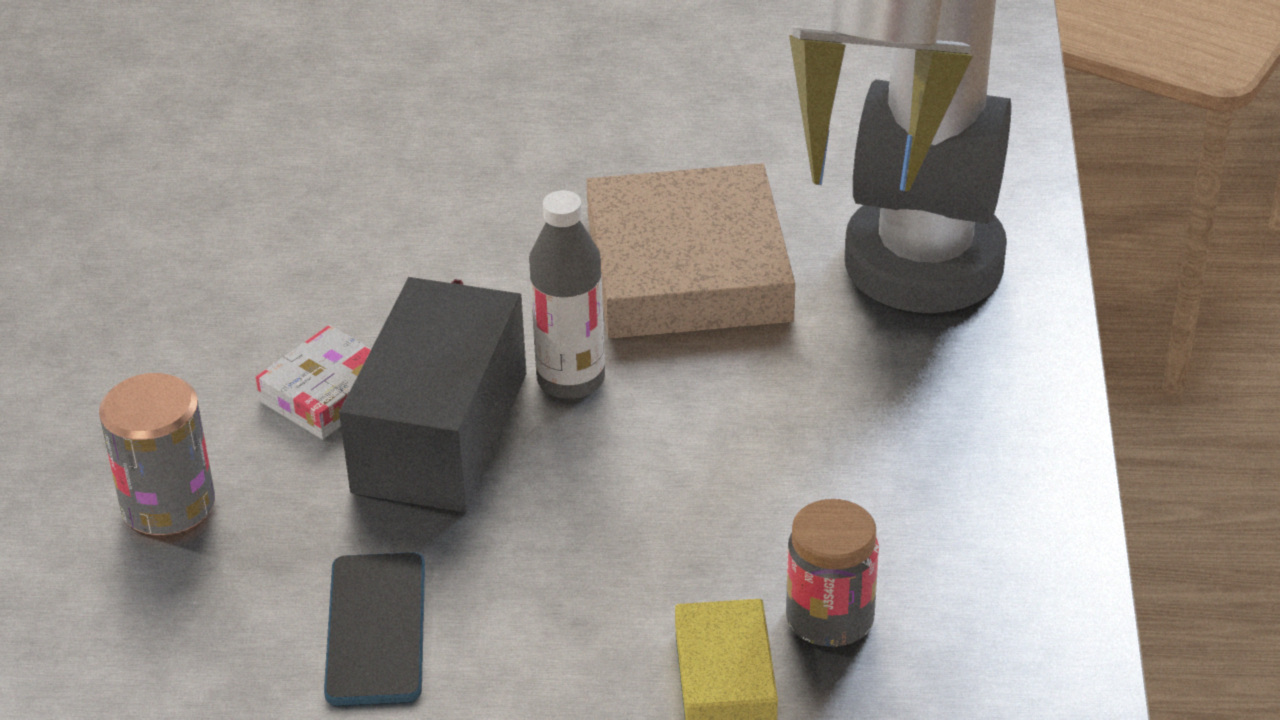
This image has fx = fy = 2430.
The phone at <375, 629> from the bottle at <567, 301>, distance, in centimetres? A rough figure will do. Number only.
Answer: 31
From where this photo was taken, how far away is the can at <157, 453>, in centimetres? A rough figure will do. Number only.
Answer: 183
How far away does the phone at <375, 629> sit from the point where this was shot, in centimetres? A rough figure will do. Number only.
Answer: 180
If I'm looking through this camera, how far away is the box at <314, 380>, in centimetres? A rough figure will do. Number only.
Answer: 198
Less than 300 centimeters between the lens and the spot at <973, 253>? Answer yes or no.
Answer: Yes
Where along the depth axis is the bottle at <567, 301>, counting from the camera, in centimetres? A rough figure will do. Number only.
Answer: 193
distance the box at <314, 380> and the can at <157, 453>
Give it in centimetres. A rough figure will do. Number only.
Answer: 19
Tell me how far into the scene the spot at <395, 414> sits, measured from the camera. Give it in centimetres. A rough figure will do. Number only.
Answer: 186
